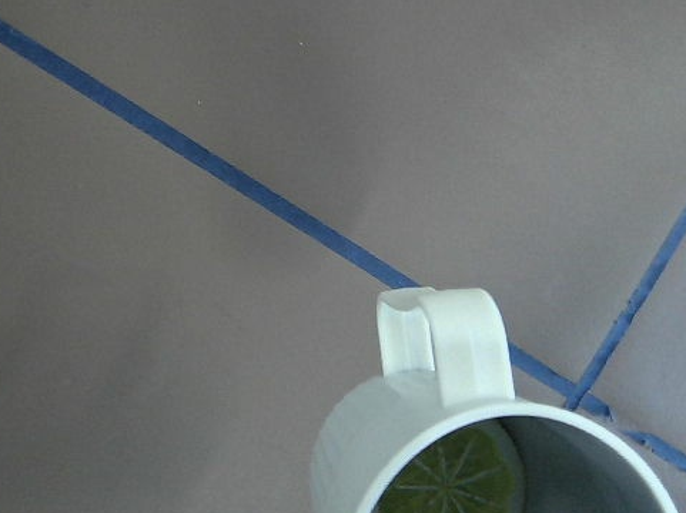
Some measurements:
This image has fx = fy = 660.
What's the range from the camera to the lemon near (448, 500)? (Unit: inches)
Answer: 8.4 inches.
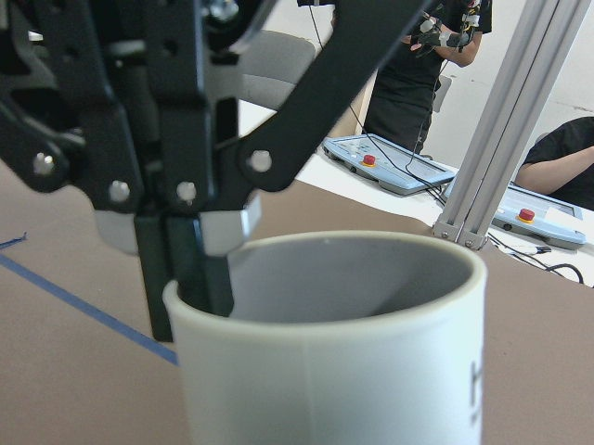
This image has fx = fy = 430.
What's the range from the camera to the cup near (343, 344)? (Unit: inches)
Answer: 3.1 inches.
